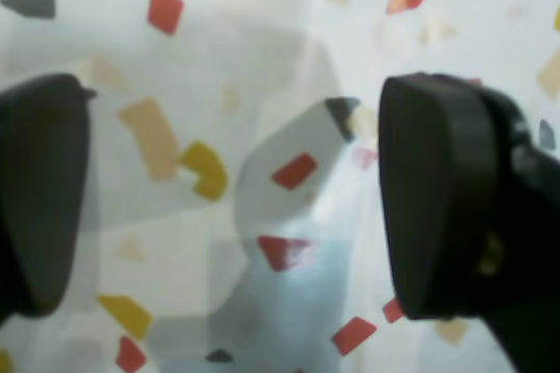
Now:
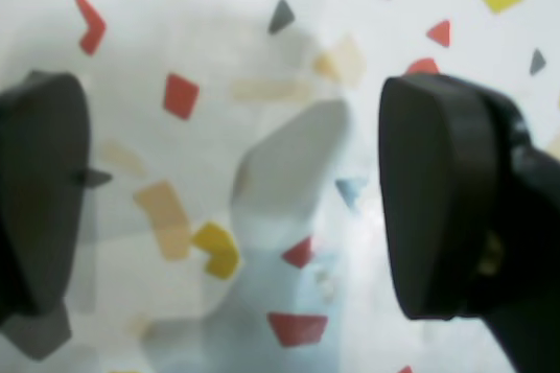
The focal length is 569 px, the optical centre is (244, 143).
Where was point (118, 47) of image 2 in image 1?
out of view
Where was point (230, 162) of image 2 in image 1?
[217, 79]
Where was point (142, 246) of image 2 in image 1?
[129, 164]
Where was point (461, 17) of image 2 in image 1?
out of view
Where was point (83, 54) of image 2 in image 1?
out of view
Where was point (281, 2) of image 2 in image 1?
out of view
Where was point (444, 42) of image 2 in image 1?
out of view
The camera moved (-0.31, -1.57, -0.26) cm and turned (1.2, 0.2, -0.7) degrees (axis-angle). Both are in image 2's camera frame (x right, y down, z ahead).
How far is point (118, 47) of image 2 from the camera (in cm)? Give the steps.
In image 1: out of view, so can't triangulate
Depth ~ 12.0 cm
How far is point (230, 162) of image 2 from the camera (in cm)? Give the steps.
In image 1: (217, 79)
Lens distortion: small
With the camera's turn undone = (217, 79) rotated by (-1.2, -0.2, 0.7) degrees = (216, 91)
Parallax in y = 91 - 162 = -71 px
Pixels from centre = 91 - 143 = -52 px
Depth = (focal length * move down - pixels from centre * move ahead) / parallax = (569 * (-1.57) - (-52) * (-0.26)) / (-71) = (-893.33 - 13.52) / (-71) = -906.85 / (-71) = 12.8 cm
